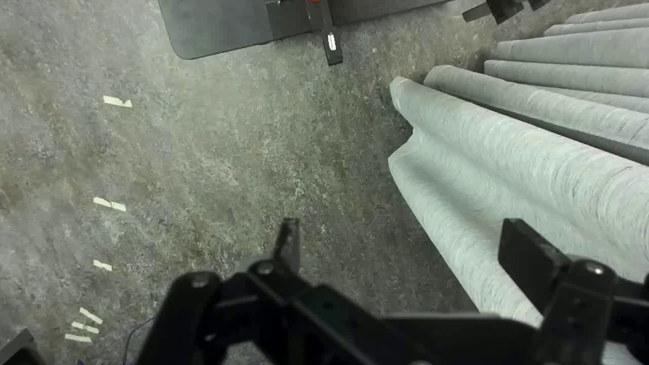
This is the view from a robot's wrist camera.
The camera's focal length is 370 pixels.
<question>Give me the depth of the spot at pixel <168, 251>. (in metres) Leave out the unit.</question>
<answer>1.618</answer>
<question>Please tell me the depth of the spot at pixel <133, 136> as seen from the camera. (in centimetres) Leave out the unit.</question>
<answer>145.5</answer>
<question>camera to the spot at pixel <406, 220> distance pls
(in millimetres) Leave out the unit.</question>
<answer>1556</answer>
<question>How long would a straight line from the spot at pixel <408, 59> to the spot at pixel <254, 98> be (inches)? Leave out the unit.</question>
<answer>23.3</answer>
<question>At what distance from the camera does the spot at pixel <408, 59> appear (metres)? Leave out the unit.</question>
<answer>1.371</answer>
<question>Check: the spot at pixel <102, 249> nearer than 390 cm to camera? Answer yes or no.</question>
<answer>yes</answer>
